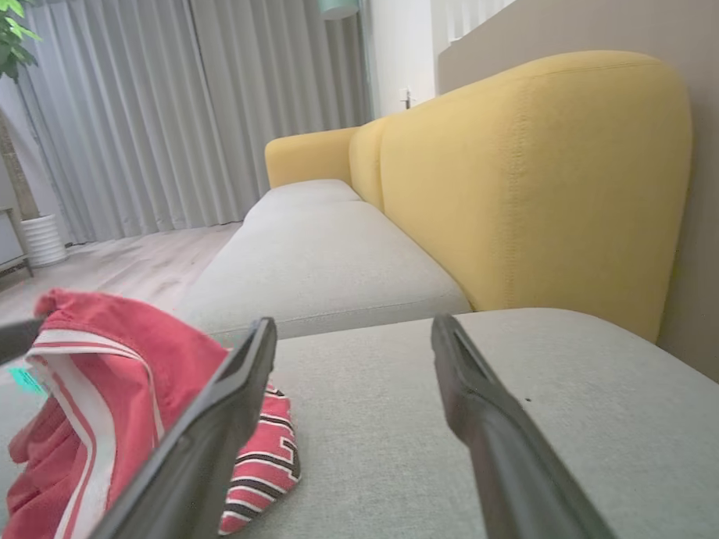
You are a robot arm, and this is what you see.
the depth at the potted plant at (5,148)?

2.8 m, roughly.

the point at (124,472) further than 0.3 m from cam

No.

From where the camera stands, is the yellow backrest at (520,180) or the point at (463,235) closer?

the yellow backrest at (520,180)

Which of the garment at (105,391) and the point at (14,185) is at the greater distance from the camera?

The point at (14,185) is deeper.

Let me know the depth of the point at (432,136).

0.9 m from the camera.

What is the distance between the point at (124,472) and the point at (432,136), measured point to point?

It comes to 0.9 m.

From the viewpoint of this shot, is the point at (79,36) under 1 m away?

No.

What is the distance between the camera and the point at (223,205)?

Depth: 3.7 m.

